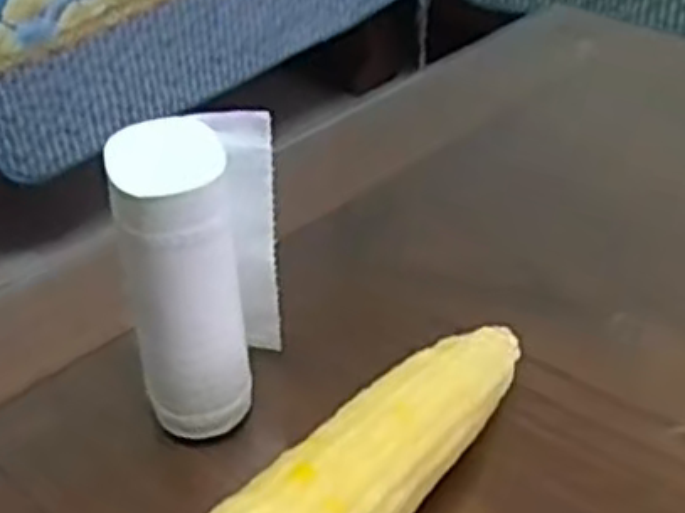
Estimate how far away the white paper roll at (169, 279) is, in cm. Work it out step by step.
Endpoints: (158, 118), (206, 439)
Physical size: about 15.4 cm
Size in pixels = sqrt((206 - 158)^2 + (439 - 118)^2) = 325 px
Focal length: about 1040 px
Depth = focal length * physical size / size in pixels = 1040 * 15.4 / 325 = 49.3 cm
